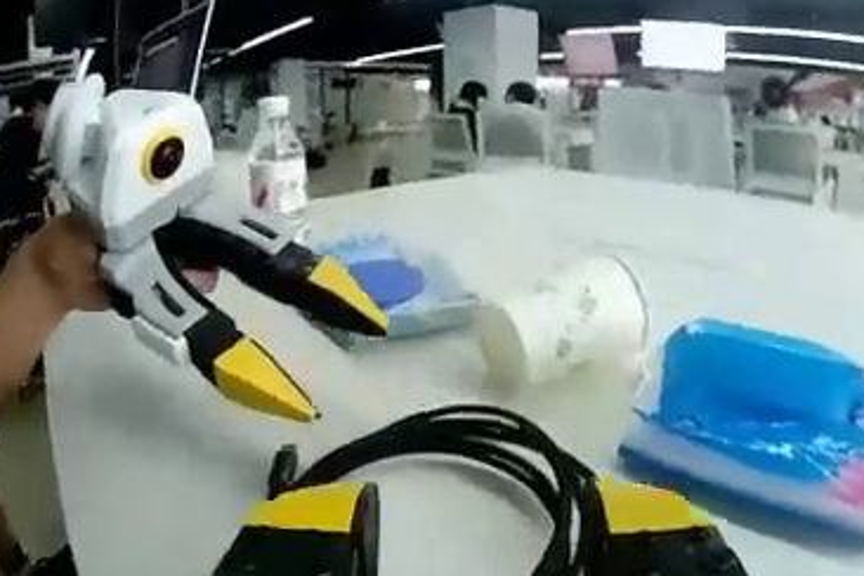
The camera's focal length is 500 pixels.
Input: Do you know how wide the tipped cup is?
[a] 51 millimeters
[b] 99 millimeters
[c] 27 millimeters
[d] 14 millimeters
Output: a
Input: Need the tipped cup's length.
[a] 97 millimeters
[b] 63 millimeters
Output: a
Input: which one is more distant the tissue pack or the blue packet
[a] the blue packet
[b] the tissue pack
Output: a
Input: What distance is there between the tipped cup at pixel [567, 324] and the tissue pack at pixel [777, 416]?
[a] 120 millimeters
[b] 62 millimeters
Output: a
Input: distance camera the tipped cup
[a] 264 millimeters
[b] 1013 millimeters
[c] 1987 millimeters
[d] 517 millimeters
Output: a
